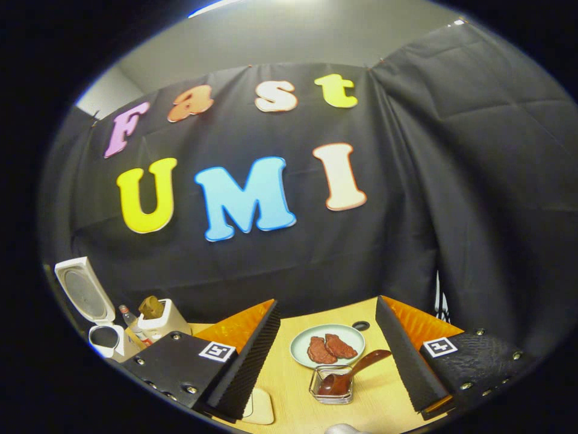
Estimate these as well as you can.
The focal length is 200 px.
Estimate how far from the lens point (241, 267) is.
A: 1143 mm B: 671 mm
B: 671 mm
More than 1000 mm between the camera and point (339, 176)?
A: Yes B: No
B: No
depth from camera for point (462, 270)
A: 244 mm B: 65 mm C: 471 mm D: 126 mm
C: 471 mm
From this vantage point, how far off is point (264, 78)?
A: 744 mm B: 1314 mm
A: 744 mm
